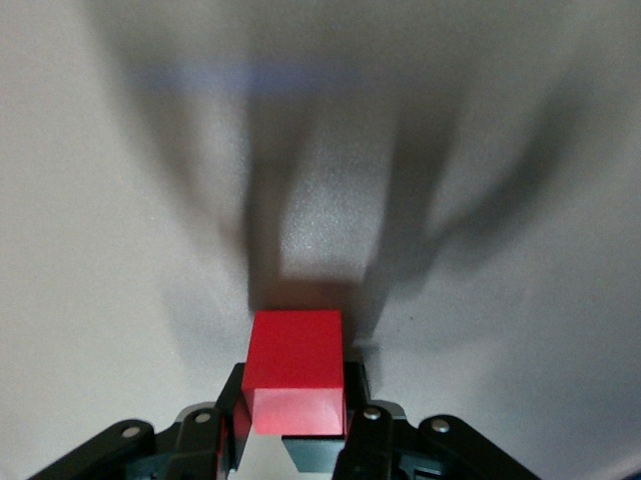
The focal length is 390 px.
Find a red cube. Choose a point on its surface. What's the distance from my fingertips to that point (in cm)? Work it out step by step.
Where the fingertips would meet: at (297, 382), depth ≈ 16.4 cm
Red cube: at (295, 365), depth ≈ 13.5 cm
Ahead = object depth - fingertip depth = 13.5 - 16.4 = -2.9 cm
Right of the fingertips ≈ 0.1 cm
Down from the fingertips ≈ -1.6 cm
Distance = √(ahead² + right² + down²) = √((-2.9)² + 0.1² + (-1.6)²) = 3.3 cm
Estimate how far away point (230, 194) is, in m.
0.129
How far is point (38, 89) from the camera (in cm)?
11.1
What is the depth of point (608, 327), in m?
0.157
